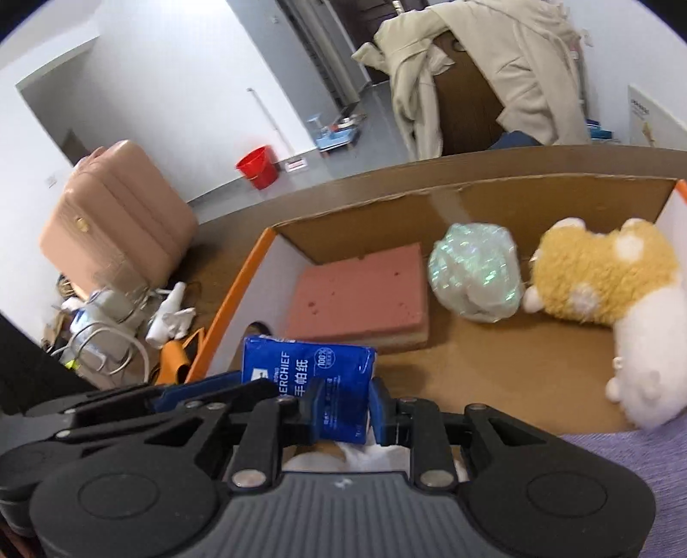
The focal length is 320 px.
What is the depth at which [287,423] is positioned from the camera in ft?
0.304

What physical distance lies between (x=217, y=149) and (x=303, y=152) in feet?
2.880

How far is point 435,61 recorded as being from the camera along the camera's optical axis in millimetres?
590

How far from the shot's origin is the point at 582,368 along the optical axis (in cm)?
14.9

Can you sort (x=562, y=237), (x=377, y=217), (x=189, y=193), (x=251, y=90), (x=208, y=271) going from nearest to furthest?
(x=562, y=237)
(x=377, y=217)
(x=208, y=271)
(x=251, y=90)
(x=189, y=193)

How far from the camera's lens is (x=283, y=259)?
0.257 metres

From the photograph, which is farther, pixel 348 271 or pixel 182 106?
pixel 182 106

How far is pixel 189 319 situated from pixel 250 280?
169 millimetres

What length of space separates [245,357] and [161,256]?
1.099ft

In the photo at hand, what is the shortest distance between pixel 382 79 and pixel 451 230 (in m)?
4.481

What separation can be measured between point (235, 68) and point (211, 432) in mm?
2759

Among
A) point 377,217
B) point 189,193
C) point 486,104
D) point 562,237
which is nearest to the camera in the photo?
point 562,237

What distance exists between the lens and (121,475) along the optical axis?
1.82 inches

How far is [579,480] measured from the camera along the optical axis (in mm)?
45

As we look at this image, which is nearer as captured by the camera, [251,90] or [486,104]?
[486,104]

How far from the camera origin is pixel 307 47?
2385mm

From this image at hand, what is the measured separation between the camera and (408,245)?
22.4cm

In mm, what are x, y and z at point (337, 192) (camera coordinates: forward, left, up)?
(392, 11, 151)

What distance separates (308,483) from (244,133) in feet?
9.707

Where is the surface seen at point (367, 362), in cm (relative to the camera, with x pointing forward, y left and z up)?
(14.8, -1.0, -2.4)

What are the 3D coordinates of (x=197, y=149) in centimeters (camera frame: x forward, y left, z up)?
(259.4, 144.3, 157.3)

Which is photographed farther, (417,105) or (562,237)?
(417,105)

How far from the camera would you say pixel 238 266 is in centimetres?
38.6
